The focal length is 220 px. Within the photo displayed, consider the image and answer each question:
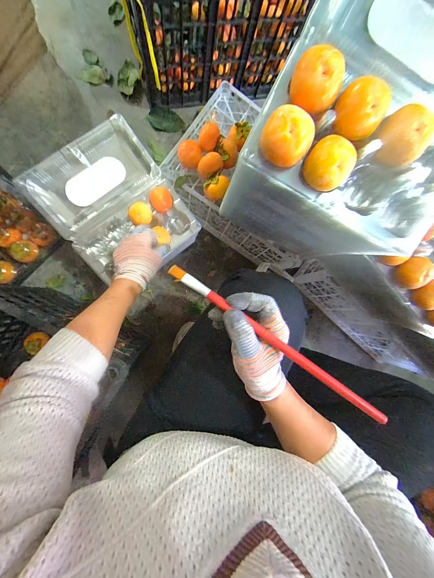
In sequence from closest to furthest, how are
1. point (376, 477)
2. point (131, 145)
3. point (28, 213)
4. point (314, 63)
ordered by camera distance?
point (314, 63), point (376, 477), point (131, 145), point (28, 213)

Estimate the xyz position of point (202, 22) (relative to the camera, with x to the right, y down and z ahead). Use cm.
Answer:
(-3.7, -66.4, 55.1)

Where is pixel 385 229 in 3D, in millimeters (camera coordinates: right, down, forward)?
(235, -84, 310)

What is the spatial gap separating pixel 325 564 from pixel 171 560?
4.41 inches

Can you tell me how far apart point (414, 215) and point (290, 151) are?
192 mm

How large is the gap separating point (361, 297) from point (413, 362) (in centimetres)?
30.9

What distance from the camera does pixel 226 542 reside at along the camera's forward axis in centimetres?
16.2

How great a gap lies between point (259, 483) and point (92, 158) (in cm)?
64.1

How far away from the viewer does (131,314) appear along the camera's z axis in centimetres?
68.1

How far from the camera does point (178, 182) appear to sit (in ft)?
1.81

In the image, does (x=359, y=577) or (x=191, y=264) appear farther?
(x=191, y=264)

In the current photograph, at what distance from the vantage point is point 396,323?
54.4 centimetres

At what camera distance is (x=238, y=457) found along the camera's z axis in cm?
23.9

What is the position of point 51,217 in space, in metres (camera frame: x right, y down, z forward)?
(-0.353, -0.153, 0.473)

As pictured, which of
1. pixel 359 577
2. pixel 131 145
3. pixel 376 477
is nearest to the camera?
pixel 359 577

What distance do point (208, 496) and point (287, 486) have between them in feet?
0.26

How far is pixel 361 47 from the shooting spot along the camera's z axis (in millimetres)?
272

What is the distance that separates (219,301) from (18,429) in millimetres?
224

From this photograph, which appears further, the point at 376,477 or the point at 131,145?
the point at 131,145

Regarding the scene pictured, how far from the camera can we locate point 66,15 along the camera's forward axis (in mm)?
722

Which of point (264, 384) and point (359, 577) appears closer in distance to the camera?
point (359, 577)

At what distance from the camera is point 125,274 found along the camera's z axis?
41.6 centimetres

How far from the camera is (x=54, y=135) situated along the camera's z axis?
27.44 inches
